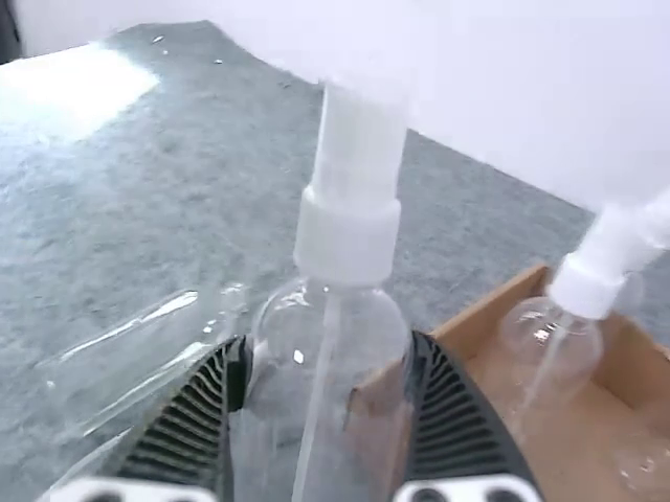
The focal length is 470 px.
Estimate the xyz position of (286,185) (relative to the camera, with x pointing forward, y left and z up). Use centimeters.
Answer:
(43.7, 5.4, 6.2)

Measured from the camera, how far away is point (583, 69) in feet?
1.433

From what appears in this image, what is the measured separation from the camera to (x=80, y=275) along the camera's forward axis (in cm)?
32.6

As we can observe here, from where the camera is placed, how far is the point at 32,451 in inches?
9.48

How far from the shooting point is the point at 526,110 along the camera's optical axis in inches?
19.11

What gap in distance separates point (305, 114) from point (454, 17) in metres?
0.187

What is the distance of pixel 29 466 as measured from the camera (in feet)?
0.769

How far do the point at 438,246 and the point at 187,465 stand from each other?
1.141ft

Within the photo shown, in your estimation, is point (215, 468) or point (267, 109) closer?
point (215, 468)

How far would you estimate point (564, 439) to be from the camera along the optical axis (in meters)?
0.296

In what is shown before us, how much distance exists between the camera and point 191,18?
27.69 inches

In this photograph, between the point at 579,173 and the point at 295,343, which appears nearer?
the point at 295,343

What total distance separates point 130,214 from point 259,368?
30.0 centimetres

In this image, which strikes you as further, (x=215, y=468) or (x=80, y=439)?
(x=80, y=439)

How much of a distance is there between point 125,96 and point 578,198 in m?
0.493

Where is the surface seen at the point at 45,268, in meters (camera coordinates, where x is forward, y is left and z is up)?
(0.327, 0.206, -0.011)

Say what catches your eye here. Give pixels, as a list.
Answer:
- clear bottle [330, 314]

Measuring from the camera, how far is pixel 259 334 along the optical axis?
124 mm
